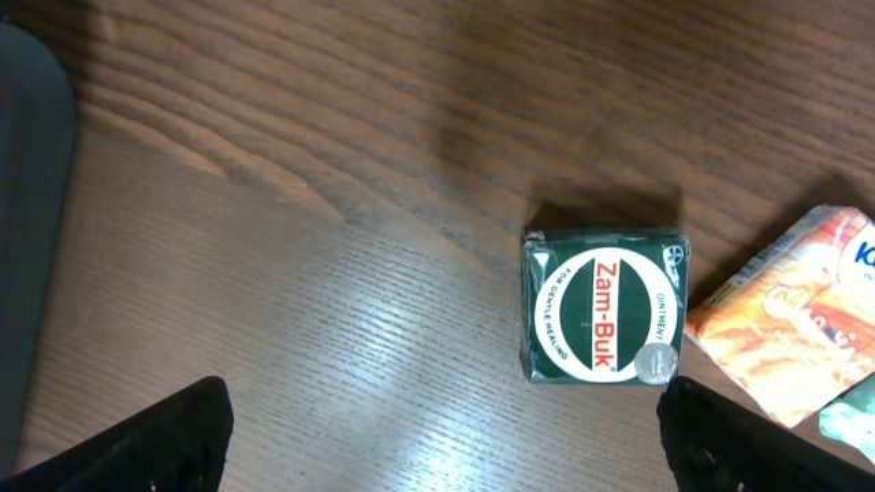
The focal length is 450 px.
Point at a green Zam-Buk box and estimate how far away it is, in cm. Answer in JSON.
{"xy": [603, 275], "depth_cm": 17.2}
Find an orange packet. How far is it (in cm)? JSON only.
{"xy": [782, 327], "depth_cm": 16.6}
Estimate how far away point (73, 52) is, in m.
0.21
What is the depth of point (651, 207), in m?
0.19
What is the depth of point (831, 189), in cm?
18.0
